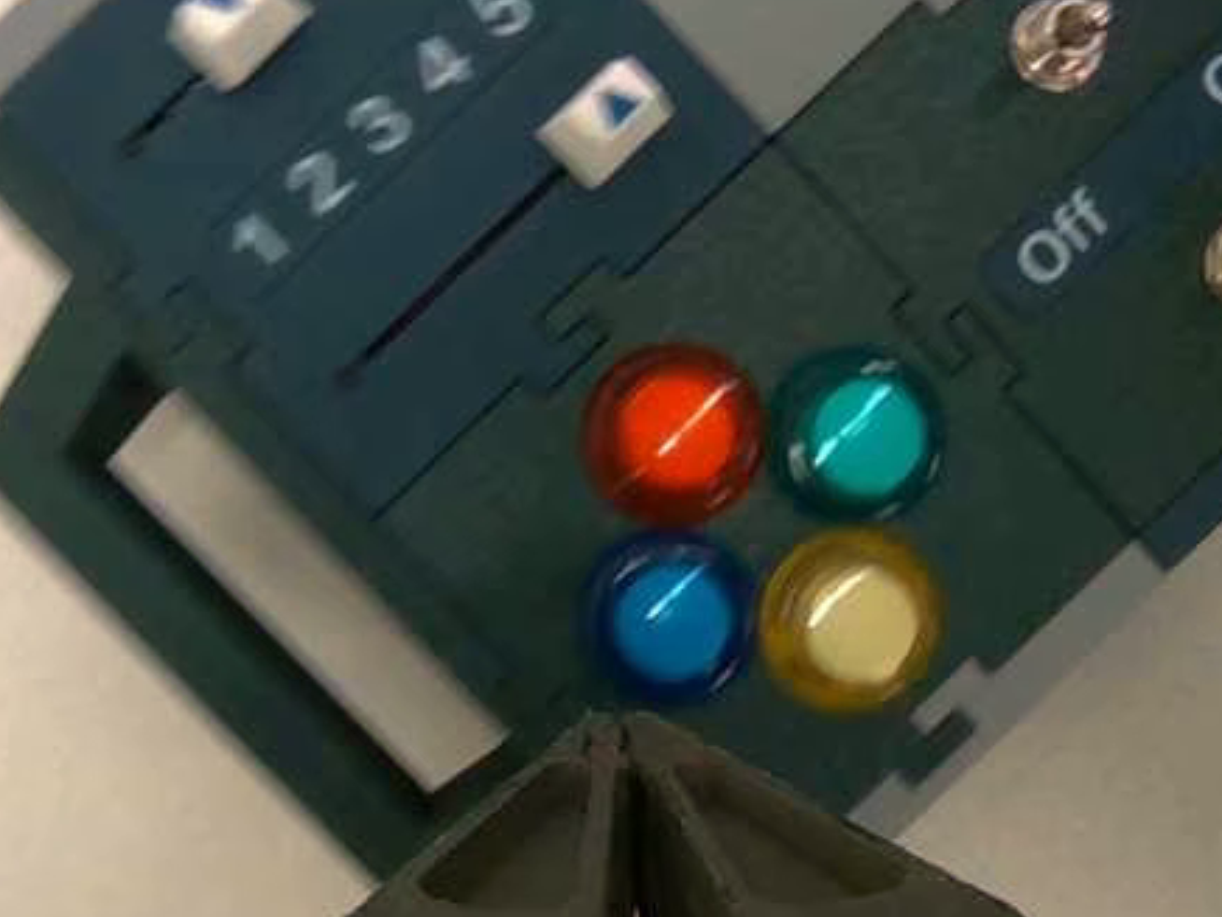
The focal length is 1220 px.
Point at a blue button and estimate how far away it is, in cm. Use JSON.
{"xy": [671, 618], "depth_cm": 21.2}
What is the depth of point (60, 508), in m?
0.217
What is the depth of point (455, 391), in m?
0.218
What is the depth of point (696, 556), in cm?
21.4
